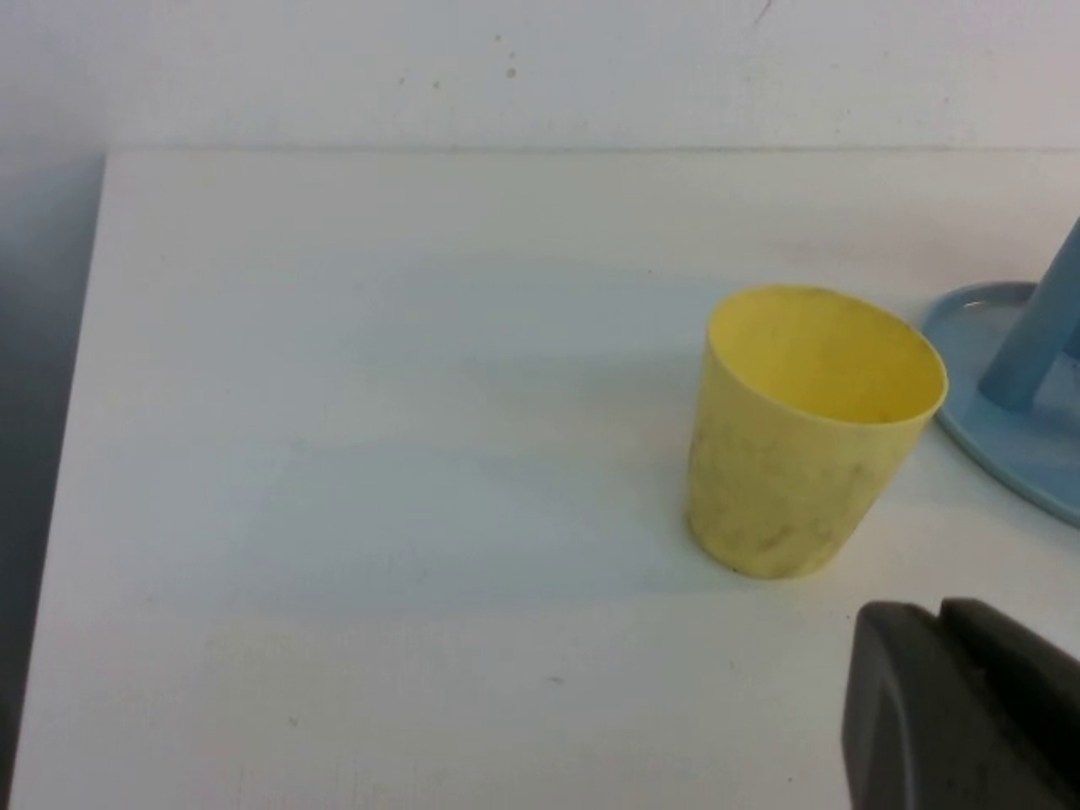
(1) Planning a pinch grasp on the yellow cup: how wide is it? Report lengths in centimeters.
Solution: around 6.8 centimeters
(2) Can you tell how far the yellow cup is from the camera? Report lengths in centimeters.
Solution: around 37.9 centimeters
